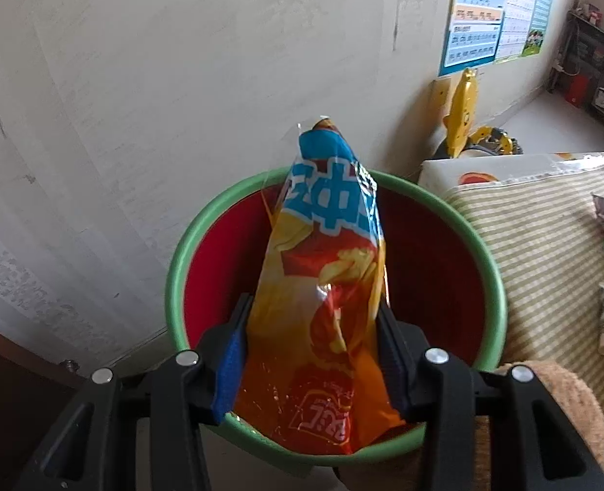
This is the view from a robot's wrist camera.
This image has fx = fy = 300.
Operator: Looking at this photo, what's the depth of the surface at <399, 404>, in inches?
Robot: 2.8
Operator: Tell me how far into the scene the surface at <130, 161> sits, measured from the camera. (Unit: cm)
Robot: 31.3
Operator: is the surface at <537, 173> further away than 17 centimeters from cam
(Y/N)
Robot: Y
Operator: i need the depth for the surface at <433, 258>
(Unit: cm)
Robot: 25.6
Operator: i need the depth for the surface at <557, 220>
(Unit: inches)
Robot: 10.0
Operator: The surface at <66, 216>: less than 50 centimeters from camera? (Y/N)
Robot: Y
